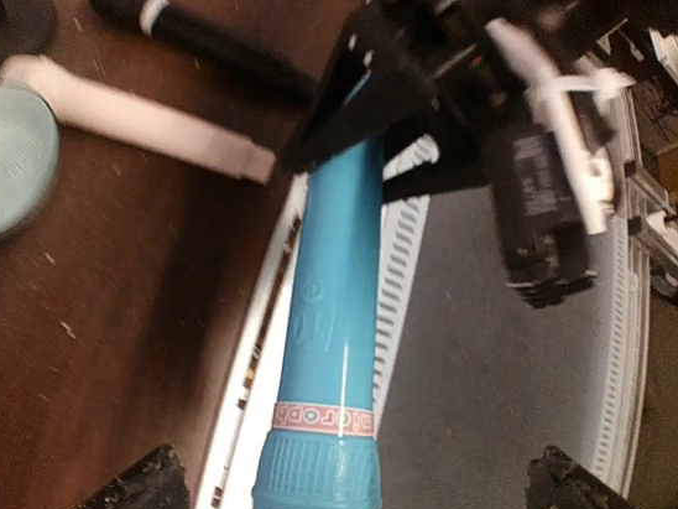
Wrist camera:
pixel (424, 395) camera range	34.6 cm.
pixel (632, 174) to pixel (130, 3) dist	73.4 cm.
pixel (632, 174) depth	57.1 cm.
